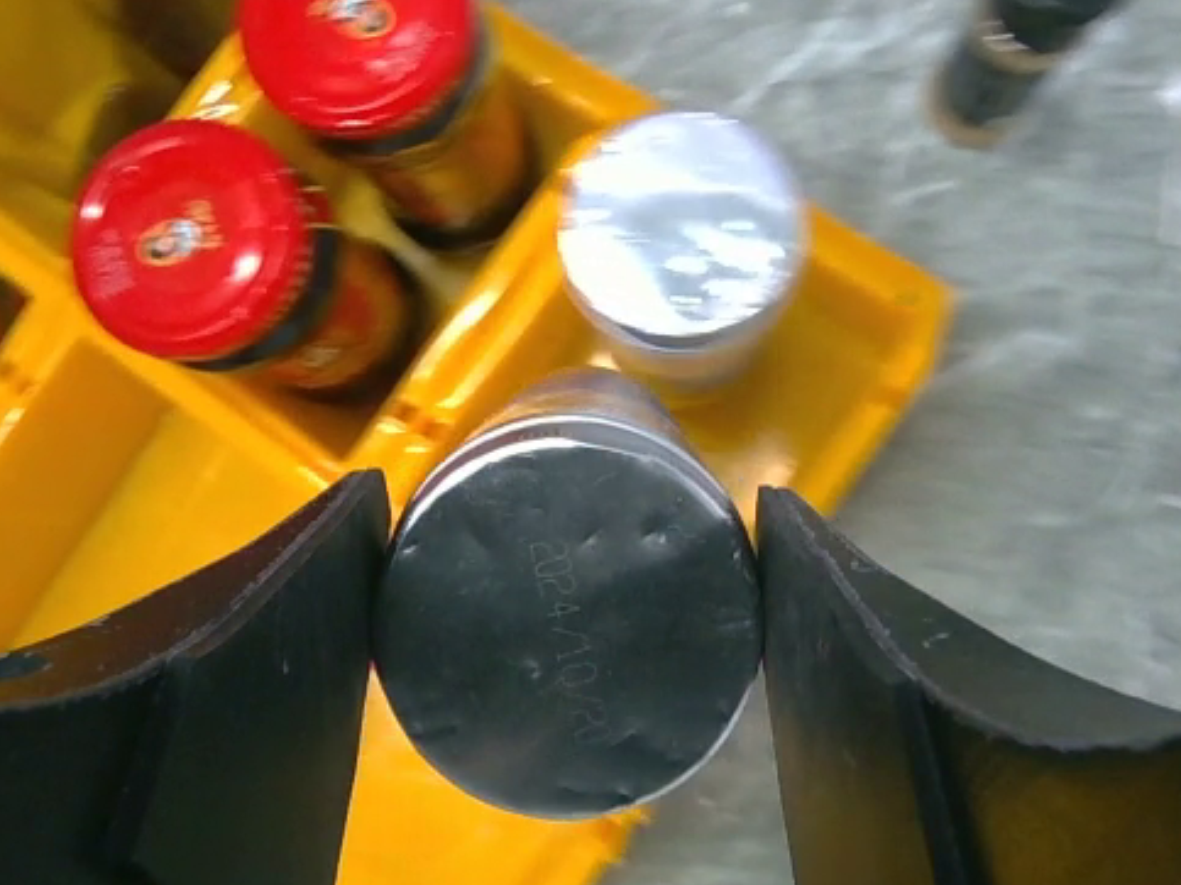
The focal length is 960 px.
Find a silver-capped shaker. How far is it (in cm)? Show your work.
Pixel: (568, 617)
Edges: (447, 457), (688, 775)
Size in pixels = sqrt((688 - 447)**2 + (775 - 457)**2) = 399 px
True size ~ 5.5 cm
Distance from the camera = focal length * true size / size in pixels = 960 * 5.5 / 399 = 13.2 cm
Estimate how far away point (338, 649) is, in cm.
11.3
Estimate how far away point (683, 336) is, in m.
0.23
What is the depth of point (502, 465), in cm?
13.0
